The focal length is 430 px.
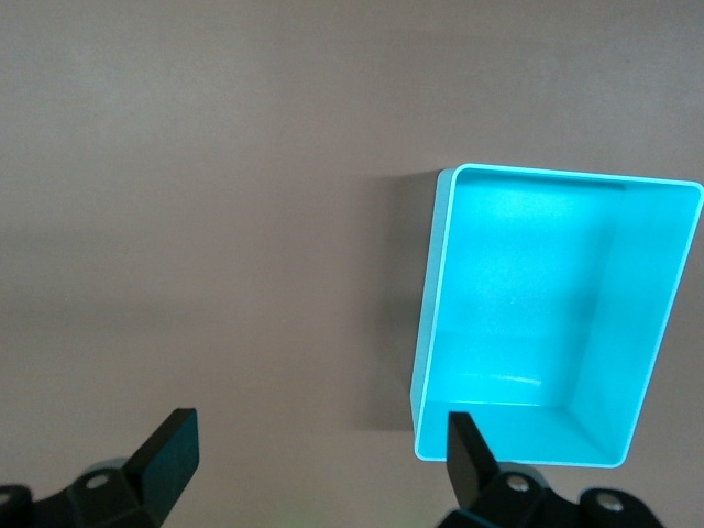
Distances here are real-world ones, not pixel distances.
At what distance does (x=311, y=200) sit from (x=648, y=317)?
0.385 meters

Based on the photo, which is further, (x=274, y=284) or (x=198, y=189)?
(x=274, y=284)

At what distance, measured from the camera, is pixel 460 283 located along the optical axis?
0.519m

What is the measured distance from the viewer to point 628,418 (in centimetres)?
46.7

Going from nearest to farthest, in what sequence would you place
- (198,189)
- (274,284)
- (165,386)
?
(198,189)
(274,284)
(165,386)

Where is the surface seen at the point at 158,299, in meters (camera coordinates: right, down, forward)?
(-0.237, 0.041, 0.514)

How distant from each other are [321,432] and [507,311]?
29.1 centimetres

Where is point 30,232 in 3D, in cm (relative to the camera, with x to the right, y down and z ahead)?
(-37.6, -3.8, 48.8)

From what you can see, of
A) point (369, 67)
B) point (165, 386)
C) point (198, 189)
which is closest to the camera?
point (369, 67)

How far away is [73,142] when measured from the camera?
1.520 feet

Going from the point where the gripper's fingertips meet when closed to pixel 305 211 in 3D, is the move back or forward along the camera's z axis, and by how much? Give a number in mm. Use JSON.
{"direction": "forward", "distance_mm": 327}

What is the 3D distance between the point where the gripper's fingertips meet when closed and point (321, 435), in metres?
0.442

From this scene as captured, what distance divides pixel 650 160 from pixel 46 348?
76.1cm

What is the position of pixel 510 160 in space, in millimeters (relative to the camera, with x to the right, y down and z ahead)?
(177, -120, 481)

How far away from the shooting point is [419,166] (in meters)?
0.481

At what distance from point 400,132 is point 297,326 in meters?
0.260

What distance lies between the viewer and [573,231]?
506 mm

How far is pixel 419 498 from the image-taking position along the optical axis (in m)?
0.604

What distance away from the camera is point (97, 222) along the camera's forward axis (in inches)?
19.20

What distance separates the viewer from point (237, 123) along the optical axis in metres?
0.463

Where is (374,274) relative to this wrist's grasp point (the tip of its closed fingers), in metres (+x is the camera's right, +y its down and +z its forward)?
(0.035, -0.049, 0.349)

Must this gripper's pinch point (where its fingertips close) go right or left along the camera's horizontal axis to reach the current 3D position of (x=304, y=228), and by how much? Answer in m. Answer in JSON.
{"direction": "left", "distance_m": 0.048}

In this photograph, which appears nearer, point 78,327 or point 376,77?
point 376,77

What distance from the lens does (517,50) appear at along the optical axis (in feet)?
1.480

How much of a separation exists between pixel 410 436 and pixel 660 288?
34.7 centimetres

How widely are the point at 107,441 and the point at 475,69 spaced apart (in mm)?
652

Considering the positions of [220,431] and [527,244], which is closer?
[527,244]
